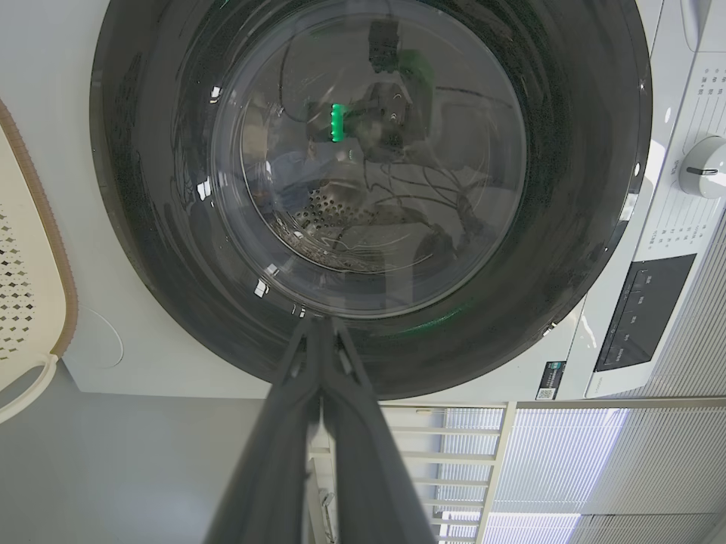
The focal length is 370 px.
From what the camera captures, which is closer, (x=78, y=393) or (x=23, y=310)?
(x=23, y=310)

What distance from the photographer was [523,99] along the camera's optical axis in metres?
0.308

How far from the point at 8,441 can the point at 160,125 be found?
44.6 cm

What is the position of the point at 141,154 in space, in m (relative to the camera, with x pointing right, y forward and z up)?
(-0.189, 0.294, 0.100)

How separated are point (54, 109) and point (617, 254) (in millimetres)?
554

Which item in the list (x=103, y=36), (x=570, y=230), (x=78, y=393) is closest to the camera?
(x=103, y=36)

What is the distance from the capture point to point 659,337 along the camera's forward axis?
0.424m

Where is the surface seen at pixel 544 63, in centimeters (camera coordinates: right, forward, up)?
(13.9, 28.7, 16.1)

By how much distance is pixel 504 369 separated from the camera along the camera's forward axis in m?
0.438

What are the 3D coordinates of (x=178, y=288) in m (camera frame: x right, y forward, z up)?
(-0.184, 0.352, -0.017)

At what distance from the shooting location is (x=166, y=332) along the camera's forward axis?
1.418 ft

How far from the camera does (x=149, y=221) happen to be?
0.320m

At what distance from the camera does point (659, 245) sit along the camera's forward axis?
370 millimetres

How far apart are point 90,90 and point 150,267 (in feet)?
0.531

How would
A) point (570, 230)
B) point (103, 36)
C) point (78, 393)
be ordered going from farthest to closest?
point (78, 393), point (570, 230), point (103, 36)

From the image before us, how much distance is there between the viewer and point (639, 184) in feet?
1.000

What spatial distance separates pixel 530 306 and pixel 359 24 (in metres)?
0.294

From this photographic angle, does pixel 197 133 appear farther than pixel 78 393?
No

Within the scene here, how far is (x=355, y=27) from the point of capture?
30.0 cm

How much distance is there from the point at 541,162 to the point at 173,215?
12.87 inches

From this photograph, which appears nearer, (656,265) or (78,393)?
(656,265)

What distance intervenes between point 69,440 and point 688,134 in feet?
2.693

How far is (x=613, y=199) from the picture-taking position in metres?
0.309
